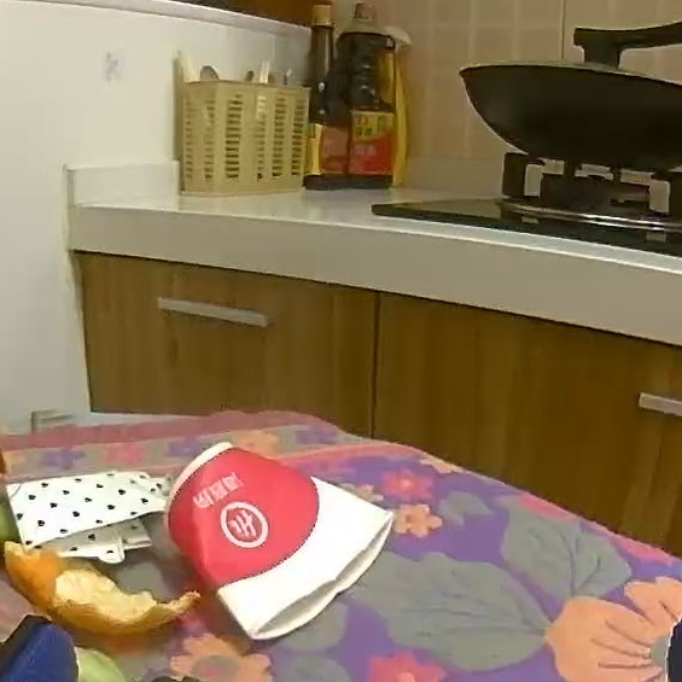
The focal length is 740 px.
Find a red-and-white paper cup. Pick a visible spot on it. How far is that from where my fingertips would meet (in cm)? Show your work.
Where the fingertips would meet: at (373, 608), depth ≈ 13.1 cm
Red-and-white paper cup: at (269, 538), depth ≈ 29.5 cm
Forward = object depth − fingertip depth = 29.5 − 13.1 = 16.4 cm
Right of the fingertips ≈ -4.2 cm
Down from the fingertips ≈ 1.5 cm
Total distance = √(forward² + right² + down²) = √(16.4² + (-4.2)² + 1.5²) = 17.0 cm
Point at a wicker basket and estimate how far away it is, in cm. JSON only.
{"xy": [243, 135], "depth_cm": 85.9}
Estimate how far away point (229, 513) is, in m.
0.292
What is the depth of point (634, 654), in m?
0.258
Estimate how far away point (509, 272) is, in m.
0.528
